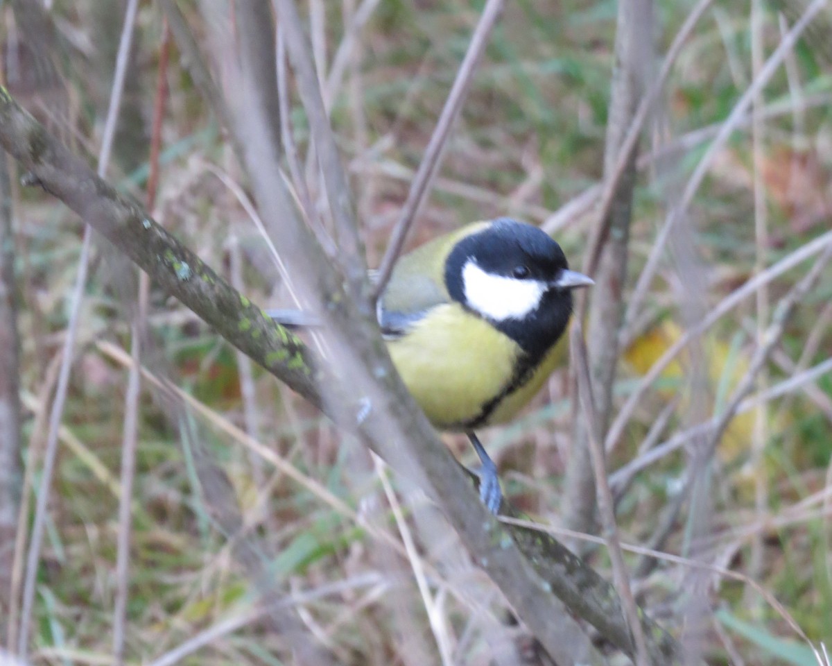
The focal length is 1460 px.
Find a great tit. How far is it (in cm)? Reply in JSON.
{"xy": [475, 325], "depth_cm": 49.6}
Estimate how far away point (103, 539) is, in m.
0.623
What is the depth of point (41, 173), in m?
0.332
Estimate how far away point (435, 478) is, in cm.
34.4
